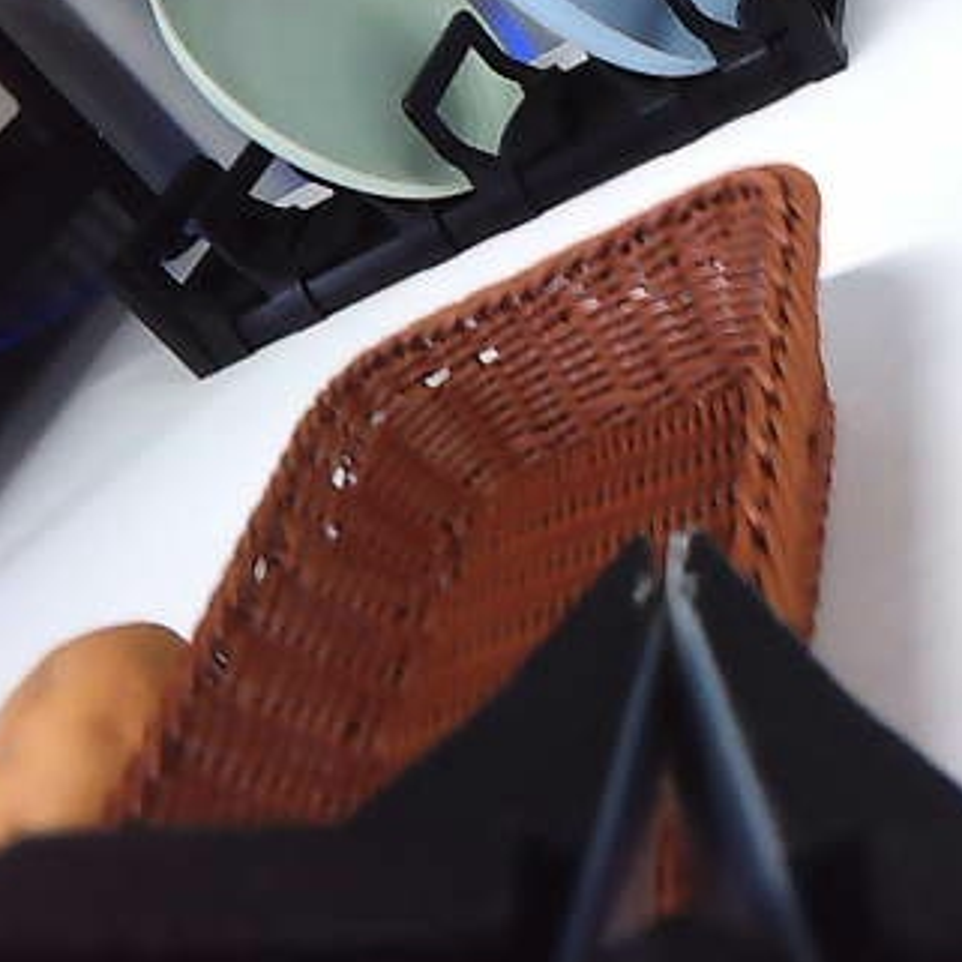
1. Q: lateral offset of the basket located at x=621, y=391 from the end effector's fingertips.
Left 1.5 cm.
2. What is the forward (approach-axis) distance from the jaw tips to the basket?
~28.8 cm.
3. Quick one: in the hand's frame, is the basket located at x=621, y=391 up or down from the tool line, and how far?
Down 10.8 cm.
